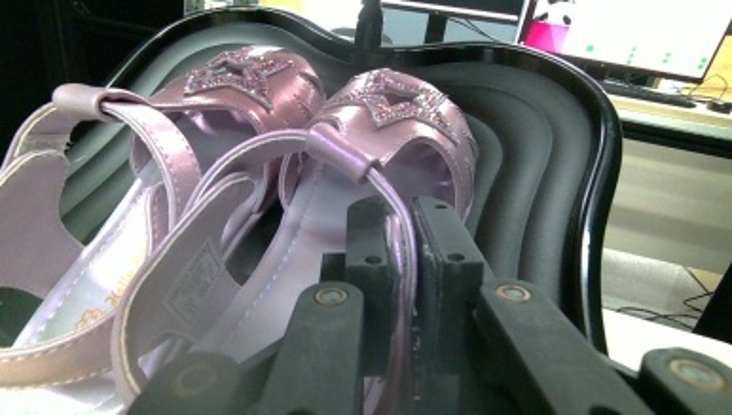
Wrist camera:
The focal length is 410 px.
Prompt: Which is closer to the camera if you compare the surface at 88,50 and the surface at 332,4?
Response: The surface at 88,50.

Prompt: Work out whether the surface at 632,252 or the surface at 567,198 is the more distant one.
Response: The surface at 632,252.

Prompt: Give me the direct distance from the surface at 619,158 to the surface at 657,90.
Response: 159 centimeters.

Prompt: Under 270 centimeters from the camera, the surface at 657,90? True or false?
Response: True.

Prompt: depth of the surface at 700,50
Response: 132 centimeters.

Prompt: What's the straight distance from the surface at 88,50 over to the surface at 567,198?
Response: 143 centimeters.

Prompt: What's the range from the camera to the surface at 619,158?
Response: 20 centimeters.

